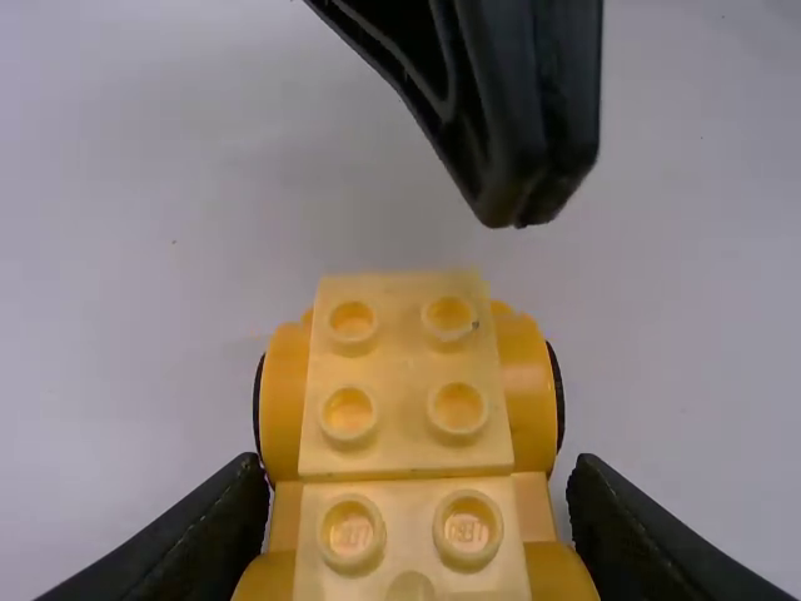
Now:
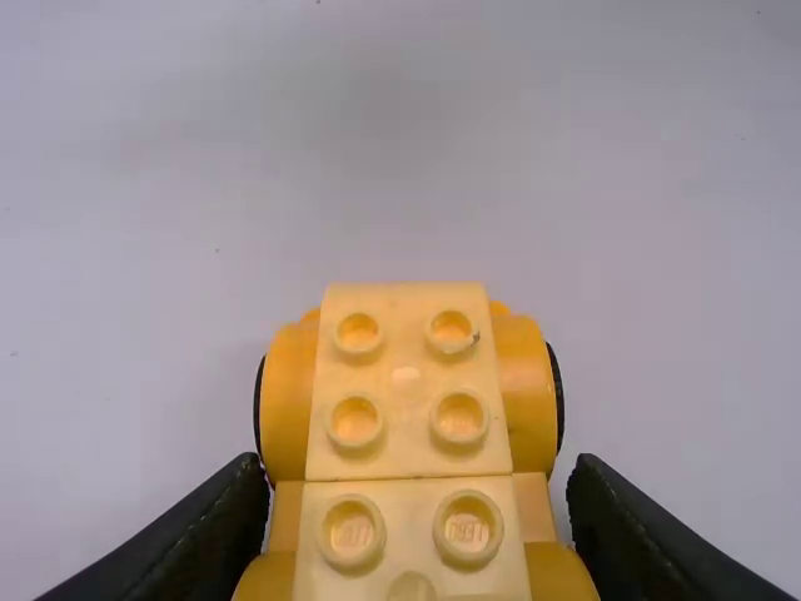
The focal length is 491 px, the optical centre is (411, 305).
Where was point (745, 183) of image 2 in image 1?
[706, 179]
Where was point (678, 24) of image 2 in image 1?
[648, 26]
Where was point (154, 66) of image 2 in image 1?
[124, 56]
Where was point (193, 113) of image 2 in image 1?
[161, 103]
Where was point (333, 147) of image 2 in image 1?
[301, 138]
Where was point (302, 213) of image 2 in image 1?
[266, 203]
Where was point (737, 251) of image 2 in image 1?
[696, 244]
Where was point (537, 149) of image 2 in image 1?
hidden
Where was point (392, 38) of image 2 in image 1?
hidden
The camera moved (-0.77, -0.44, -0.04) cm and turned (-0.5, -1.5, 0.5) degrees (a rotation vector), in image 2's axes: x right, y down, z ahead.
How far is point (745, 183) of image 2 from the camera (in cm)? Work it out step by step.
Same point in image 1: (706, 179)
Lens distortion: small
Without the rotation = (706, 179) rotated by (0.5, 1.5, -0.5) degrees = (723, 170)
Parallax in x = 723 - 745 = -22 px
Pixels from centre = 723 - 411 = 312 px
Depth = (focal length * move right - pixels from centre * move ahead) / parallax = (491 * (-0.77) - 312 * (-0.04)) / (-22) = (-378.07 - (-12.48)) / (-22) = -365.59 / (-22) = 16.6 cm
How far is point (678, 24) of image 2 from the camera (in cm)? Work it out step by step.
Same point in image 1: (648, 26)
Lens distortion: small
Without the rotation = (648, 26) rotated by (0.5, 1.5, -0.5) degrees = (663, 14)
Parallax in x = 663 - 678 = -15 px
Pixels from centre = 663 - 411 = 252 px
Depth = (focal length * move right - pixels from centre * move ahead) / parallax = (491 * (-0.77) - 252 * (-0.04)) / (-15) = (-378.07 - (-10.08)) / (-15) = -367.99 / (-15) = 24.5 cm
